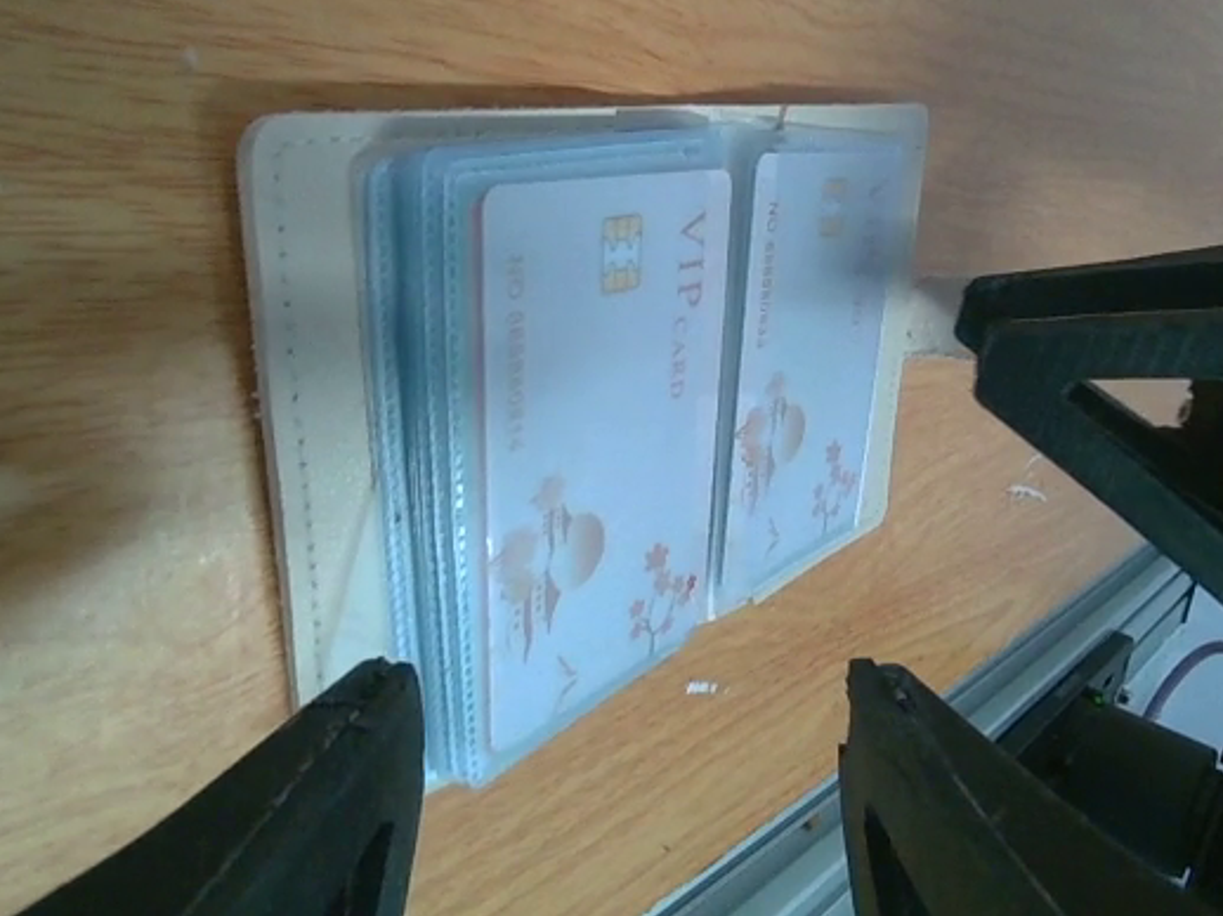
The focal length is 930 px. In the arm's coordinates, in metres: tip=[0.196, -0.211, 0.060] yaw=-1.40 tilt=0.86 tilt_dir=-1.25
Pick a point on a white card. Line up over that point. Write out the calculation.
White card: pixel (603, 272)
Going straight down, the gripper lands at: (368, 556)
Error right in the picture ~ 0.036 m
Error up in the picture ~ 0.034 m
Picture right, in the arm's axes = (cos(yaw), sin(yaw)) = (cos(-1.40), sin(-1.40)) = (0.170, -0.985)
Picture up, in the arm's axes = (-sin(yaw), cos(yaw)) = (0.985, 0.170)
Move = error right * picture right + error up * picture up = 0.036 * (0.170, -0.985) + 0.034 * (0.985, 0.170) = (0.040, -0.030) m
New position = tip + move = (0.196, -0.211) + (0.040, -0.030) = (0.236, -0.241) m
Distance to move = sqrt(0.040**2 + (-0.030)**2) = 0.050 m
Lined up before the move (within 0.02 m)? 0.050 >= 0.02, so no
